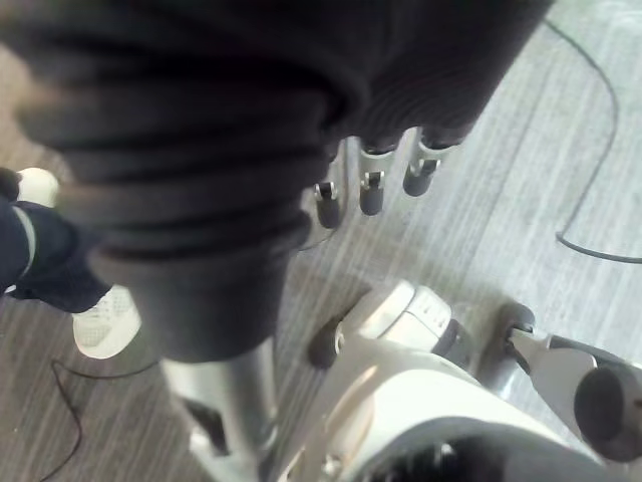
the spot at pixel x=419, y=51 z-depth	7 centimeters
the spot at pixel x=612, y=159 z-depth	60 centimeters
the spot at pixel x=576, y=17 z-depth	61 centimeters
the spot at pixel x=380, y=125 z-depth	9 centimeters
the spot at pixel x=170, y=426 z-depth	63 centimeters
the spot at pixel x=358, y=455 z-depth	12 centimeters
